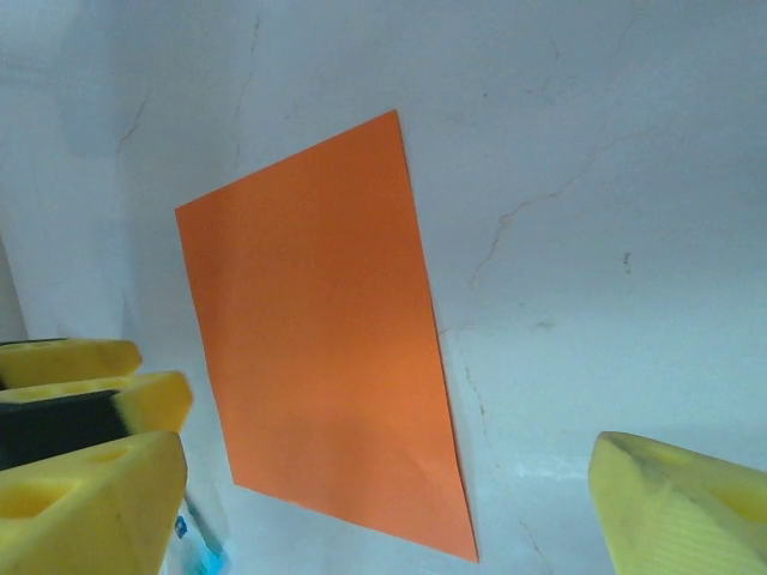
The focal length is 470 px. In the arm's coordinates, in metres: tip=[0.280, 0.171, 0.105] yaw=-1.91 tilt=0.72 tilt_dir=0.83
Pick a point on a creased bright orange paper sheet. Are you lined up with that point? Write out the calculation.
Creased bright orange paper sheet: at (305, 256)
Spot straight below the gripper: (556, 342)
Offset right in the image ≈ -0.130 m
Offset up in the image ≈ 0.019 m
Image right, in the arm's axes = (cos(yaw), sin(yaw)) = (cos(-1.91), sin(-1.91)) = (-0.333, -0.943)
Image up, in the arm's axes = (-sin(yaw), cos(yaw)) = (0.943, -0.333)
Move = offset right × image right + offset up × image up = -0.130 × (-0.333, -0.943) + 0.019 × (0.943, -0.333) = (0.061, 0.116) m
Goal = tip + move = (0.280, 0.171) + (0.061, 0.116) = (0.341, 0.287) m
Distance to move = √(0.061² + 0.116²) = 0.131 m
Lined up (within 0.02 m)? 0.131 ≥ 0.02, so no
